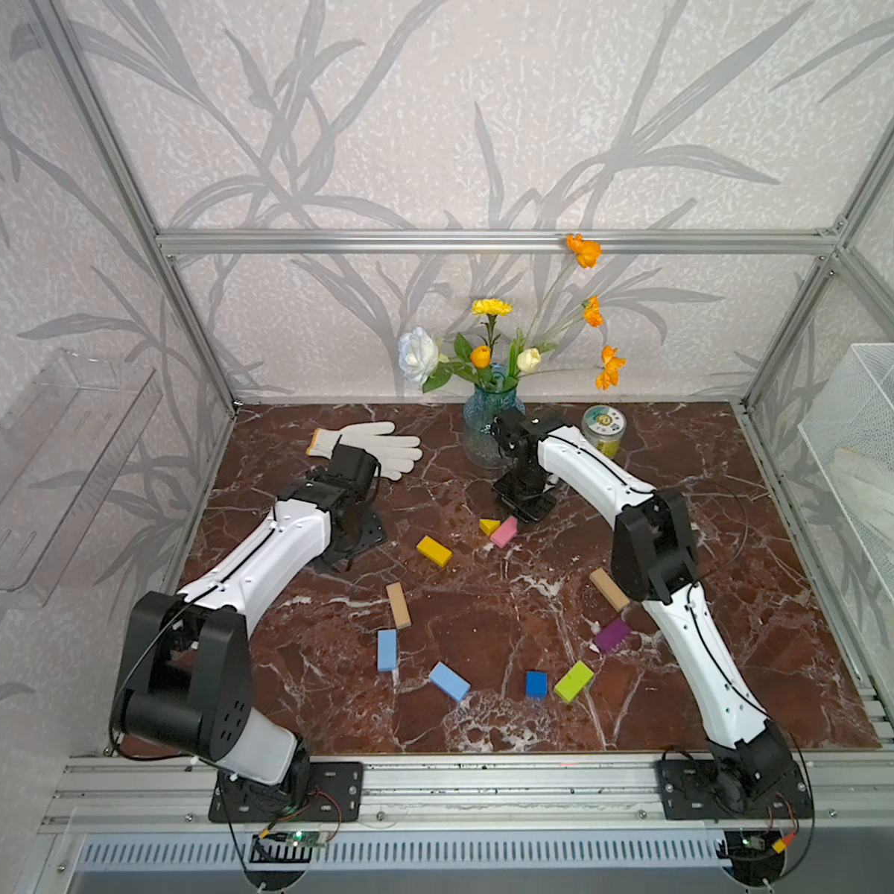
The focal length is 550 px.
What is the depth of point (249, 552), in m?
0.53
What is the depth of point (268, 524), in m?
0.58
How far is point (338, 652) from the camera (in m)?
0.88
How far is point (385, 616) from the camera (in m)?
0.92
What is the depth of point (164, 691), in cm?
45.3
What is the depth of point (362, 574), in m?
0.96
